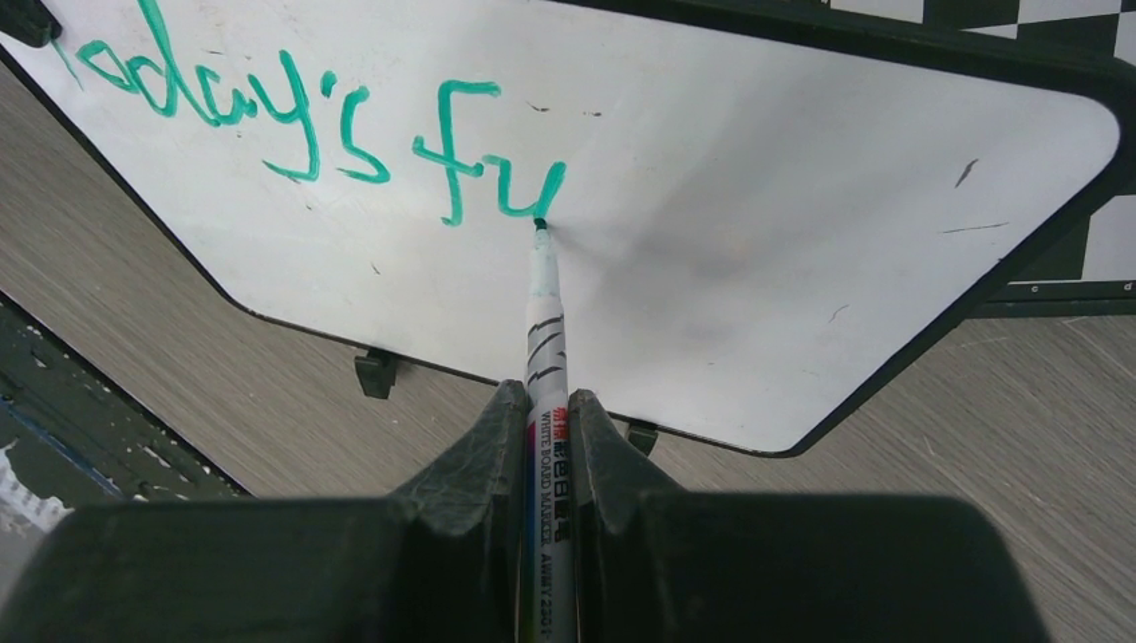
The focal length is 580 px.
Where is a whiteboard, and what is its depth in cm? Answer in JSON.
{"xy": [804, 201], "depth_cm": 14.1}
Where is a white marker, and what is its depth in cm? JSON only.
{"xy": [545, 315], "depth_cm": 14.4}
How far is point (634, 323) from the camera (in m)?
0.210
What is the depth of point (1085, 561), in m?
0.296
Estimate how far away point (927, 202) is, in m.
0.131
